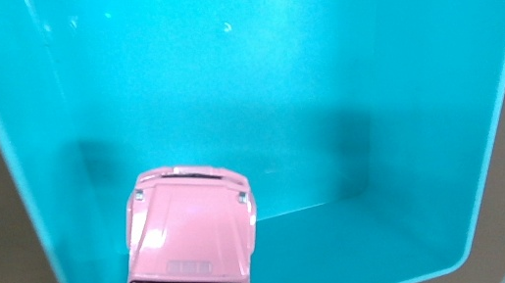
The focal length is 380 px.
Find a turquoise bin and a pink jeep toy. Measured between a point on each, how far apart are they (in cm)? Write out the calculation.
Turquoise bin: at (337, 77), depth ≈ 27.2 cm
Pink jeep toy: at (191, 214), depth ≈ 14.6 cm
Difference in the image plane ≈ 13.3 cm
Depth difference = 27.2 − 14.6 = 12.6 cm
Straight-line distance = √(difference in the image plane² + depth difference²) = √(13.3² + 12.6²) = 18.3 cm
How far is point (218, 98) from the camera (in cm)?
26.1
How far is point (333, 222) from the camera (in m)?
0.294
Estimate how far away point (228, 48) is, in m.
0.248
